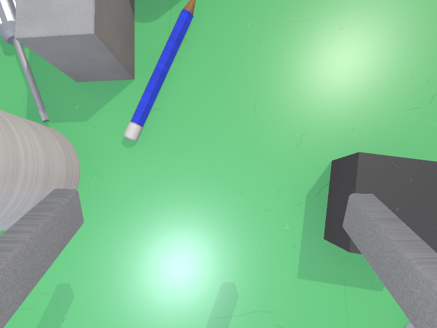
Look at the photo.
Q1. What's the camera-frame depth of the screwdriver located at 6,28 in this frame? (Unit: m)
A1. 0.207

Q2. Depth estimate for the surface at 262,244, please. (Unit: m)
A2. 0.200

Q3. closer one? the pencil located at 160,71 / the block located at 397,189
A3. block

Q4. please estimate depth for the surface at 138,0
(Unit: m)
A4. 0.223

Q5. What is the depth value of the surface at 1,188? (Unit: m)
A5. 0.141

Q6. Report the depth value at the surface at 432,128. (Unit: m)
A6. 0.201

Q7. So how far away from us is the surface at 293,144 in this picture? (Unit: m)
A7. 0.205

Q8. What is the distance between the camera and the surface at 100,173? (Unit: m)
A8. 0.211

